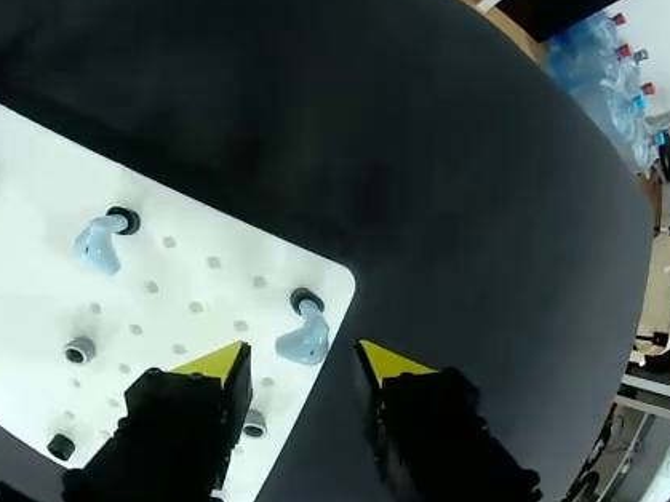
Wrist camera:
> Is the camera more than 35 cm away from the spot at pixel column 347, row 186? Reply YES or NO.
NO
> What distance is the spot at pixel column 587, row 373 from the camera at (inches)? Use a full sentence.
The camera sees the spot at pixel column 587, row 373 at a depth of 9.0 in.
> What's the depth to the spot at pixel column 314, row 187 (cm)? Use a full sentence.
The z-distance from the camera to the spot at pixel column 314, row 187 is 14.7 cm.
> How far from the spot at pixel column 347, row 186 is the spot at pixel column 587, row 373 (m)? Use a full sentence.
The distance from the spot at pixel column 587, row 373 to the spot at pixel column 347, row 186 is 0.279 m.
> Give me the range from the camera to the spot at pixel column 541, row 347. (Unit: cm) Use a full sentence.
The z-distance from the camera to the spot at pixel column 541, row 347 is 20.1 cm.
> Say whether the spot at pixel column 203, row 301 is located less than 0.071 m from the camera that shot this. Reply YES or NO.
NO
